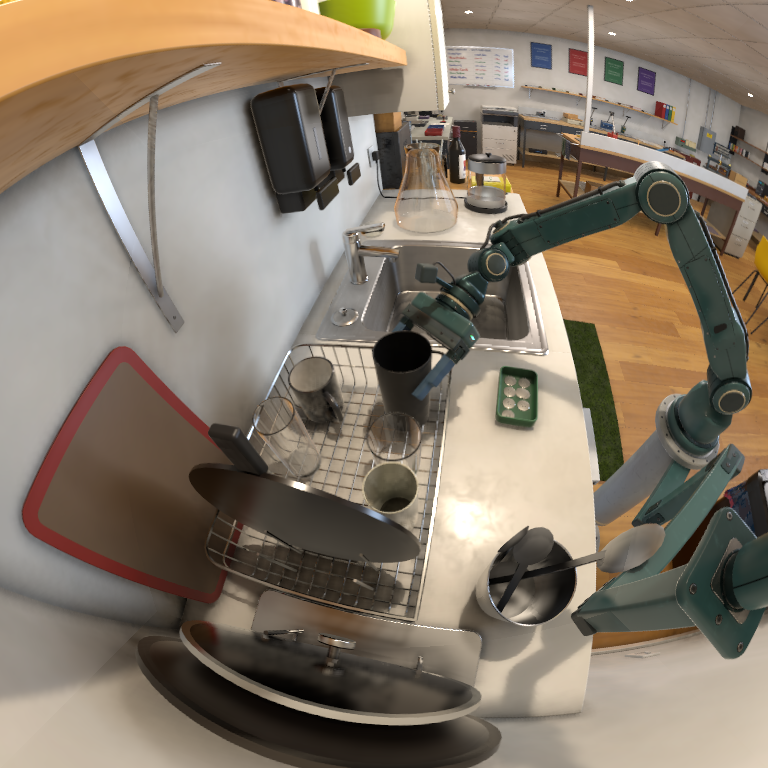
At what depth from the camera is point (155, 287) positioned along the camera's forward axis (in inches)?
13.99

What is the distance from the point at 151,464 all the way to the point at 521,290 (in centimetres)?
87.1

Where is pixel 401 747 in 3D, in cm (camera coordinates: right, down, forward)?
(1.1, 21.9, 11.6)

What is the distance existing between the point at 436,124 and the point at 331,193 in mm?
3571

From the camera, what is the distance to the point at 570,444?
0.52 metres

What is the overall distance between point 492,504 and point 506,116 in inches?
242.34

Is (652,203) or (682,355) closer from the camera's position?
(652,203)

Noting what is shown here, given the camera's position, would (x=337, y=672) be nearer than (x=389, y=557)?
Yes

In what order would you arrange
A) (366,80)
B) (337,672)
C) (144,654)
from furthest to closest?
(366,80) > (337,672) > (144,654)

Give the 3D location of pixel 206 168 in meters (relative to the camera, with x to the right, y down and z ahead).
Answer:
(-0.275, -0.334, 0.396)

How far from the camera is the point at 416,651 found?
1.146 feet

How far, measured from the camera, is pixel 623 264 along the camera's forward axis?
2.40 m

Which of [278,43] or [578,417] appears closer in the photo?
[278,43]

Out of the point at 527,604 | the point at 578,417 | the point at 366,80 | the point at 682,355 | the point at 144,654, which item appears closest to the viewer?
the point at 144,654

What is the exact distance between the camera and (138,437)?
329mm

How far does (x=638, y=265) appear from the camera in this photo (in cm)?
239.0

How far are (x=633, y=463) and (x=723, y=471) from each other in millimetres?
451

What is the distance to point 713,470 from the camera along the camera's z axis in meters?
0.25

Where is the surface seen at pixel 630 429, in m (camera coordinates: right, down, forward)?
(1.314, 0.243, 1.446)

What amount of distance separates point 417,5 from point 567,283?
2.24 metres

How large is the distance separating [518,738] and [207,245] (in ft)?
2.56

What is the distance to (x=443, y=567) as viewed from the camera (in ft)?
1.41

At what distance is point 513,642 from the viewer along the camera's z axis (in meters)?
0.34
